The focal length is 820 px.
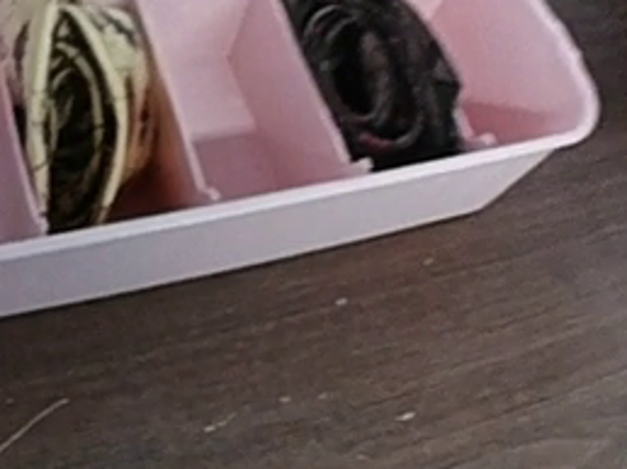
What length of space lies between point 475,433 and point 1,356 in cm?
20.5

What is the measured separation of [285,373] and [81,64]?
0.497ft

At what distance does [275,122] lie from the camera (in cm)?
35.4

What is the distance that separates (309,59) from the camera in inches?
12.95

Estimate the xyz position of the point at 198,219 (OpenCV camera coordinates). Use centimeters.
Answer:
(-3.7, -0.5, 26.4)

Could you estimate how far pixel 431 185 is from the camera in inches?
12.57

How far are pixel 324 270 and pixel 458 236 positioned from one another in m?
0.074

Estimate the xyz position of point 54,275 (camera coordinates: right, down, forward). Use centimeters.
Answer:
(-8.8, 1.5, 26.9)

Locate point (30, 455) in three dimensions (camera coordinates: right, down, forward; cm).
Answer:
(-10.5, 8.7, 29.2)

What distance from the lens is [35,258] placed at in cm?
24.4

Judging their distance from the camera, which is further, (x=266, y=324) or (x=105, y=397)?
(x=266, y=324)

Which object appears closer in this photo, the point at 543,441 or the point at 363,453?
the point at 363,453

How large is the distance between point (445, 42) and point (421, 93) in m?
0.086

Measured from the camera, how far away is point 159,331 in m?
0.330

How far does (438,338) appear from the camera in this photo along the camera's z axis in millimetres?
370

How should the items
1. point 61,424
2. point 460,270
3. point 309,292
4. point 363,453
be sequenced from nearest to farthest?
point 61,424 < point 363,453 < point 309,292 < point 460,270

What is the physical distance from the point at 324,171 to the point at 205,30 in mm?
91

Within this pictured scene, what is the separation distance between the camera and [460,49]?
0.400m

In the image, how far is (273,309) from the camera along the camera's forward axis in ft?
1.152

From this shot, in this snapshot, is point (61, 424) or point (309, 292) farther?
point (309, 292)

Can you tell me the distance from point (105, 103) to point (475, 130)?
0.196m

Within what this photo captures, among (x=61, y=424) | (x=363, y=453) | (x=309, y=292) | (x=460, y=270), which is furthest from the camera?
(x=460, y=270)

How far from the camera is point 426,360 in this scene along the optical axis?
0.363 m
